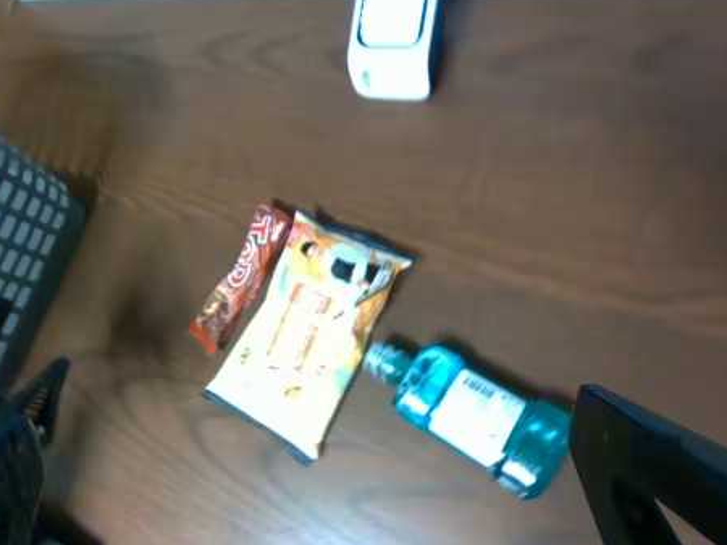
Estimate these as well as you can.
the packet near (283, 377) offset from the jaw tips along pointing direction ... 14 in.
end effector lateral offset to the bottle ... Right 7 in.
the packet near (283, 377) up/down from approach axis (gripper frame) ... Down 10 in.
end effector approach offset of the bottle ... 10 in.
